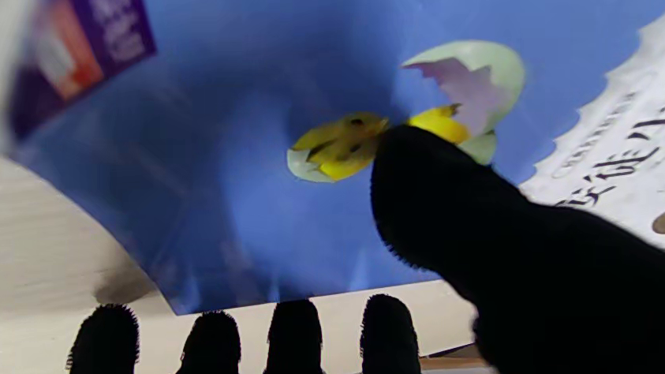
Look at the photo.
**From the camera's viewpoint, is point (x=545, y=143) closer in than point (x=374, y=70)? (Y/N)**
N

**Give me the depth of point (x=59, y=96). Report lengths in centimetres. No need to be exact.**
8 cm

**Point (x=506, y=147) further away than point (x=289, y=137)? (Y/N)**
Y

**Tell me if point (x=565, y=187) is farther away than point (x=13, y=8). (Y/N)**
Y

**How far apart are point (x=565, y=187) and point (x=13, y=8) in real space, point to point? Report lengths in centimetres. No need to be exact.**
18 cm

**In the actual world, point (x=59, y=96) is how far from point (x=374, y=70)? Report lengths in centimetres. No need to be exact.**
7 cm

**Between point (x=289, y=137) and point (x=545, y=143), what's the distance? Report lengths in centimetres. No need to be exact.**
8 cm

